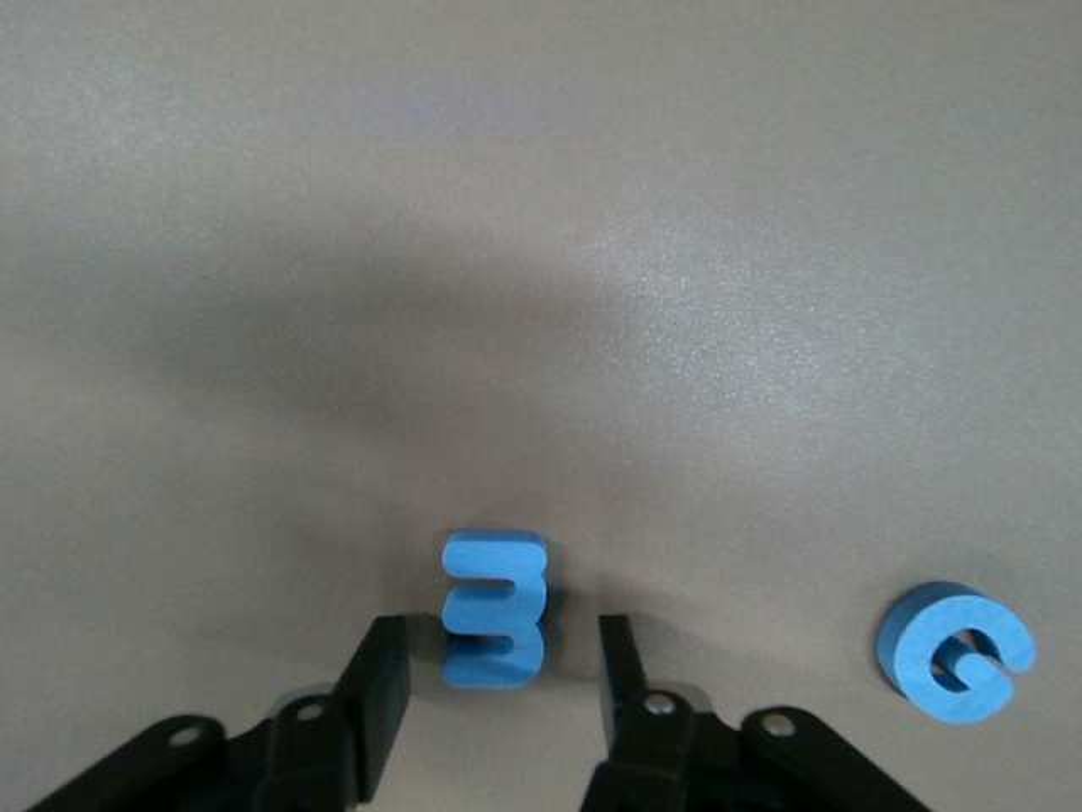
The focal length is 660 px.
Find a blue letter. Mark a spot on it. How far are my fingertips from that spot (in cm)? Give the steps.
Where the fingertips would meet: at (501, 646), depth ≈ 16.4 cm
Blue letter: at (496, 609), depth ≈ 15.2 cm
Ahead = object depth − fingertip depth = 15.2 − 16.4 = -1.2 cm
Right of the fingertips ≈ 0.0 cm
Down from the fingertips ≈ -1.3 cm
Straight-line distance = √(ahead² + right² + down²) = √((-1.2)² + 0.0² + (-1.3)²) = 1.8 cm
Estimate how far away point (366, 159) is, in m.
0.146
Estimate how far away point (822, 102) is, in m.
0.145
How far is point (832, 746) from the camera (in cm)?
10.1
